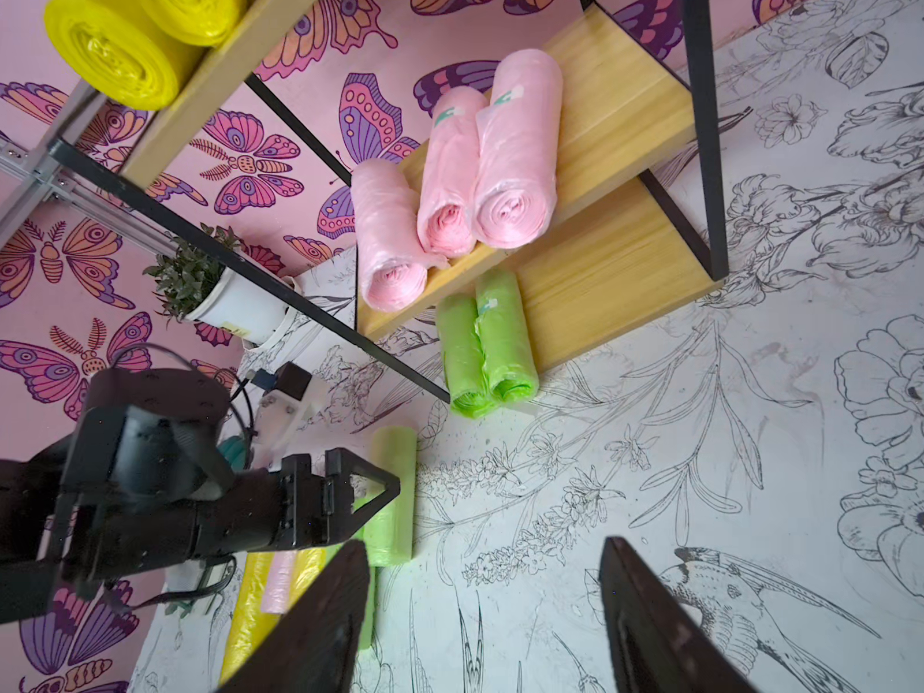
After img = np.fliplr(img), which side of the lime green roll at 463,357 is the yellow roll at 131,61 on, right or left?
1. left
2. right
2
Would a depth camera at this viewpoint give the pink roll at 517,123 a greater depth reading than the lime green roll at 463,357?
1. yes
2. no
2
If someone meant to list the yellow roll at 131,61 and the pink roll at 517,123 from right to left but mistakenly went left to right, which would they name first, the pink roll at 517,123 or the yellow roll at 131,61?
1. the pink roll
2. the yellow roll
2
